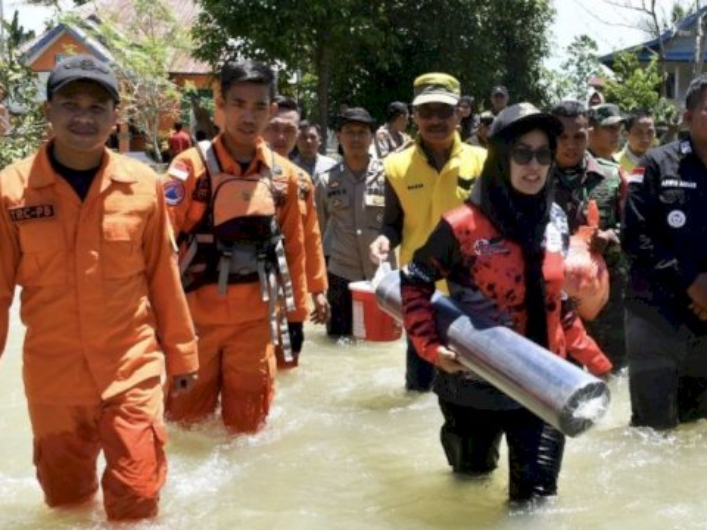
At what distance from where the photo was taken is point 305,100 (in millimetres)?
29606

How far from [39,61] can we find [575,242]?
41406 millimetres

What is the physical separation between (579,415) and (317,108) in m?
25.8

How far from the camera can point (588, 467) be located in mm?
5124

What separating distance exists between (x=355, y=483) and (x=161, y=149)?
32.4 metres

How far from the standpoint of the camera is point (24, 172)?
368cm

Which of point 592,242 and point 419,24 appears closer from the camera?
point 592,242

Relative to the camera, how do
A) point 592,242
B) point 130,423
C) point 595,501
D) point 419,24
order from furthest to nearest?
point 419,24
point 592,242
point 595,501
point 130,423

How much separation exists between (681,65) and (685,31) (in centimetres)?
1751

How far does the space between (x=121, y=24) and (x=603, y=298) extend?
3443 cm

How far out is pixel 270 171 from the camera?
5.12m

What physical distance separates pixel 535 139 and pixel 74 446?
6.73 feet

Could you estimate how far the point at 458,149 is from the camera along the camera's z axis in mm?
5775

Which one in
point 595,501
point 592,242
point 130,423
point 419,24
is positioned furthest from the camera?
point 419,24

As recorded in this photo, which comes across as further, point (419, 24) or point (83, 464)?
point (419, 24)

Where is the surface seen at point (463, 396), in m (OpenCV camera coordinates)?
(0.43, 0.52, 4.05)

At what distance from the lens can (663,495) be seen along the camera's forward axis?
186 inches

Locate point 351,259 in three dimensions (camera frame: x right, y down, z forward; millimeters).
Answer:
(-17, -39, 7852)

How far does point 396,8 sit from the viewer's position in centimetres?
2780

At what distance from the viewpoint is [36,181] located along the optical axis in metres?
3.63

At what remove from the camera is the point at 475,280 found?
387 centimetres

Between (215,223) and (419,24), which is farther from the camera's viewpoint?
(419,24)

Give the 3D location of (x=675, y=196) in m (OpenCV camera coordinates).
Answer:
(1.52, -0.32, 4.89)
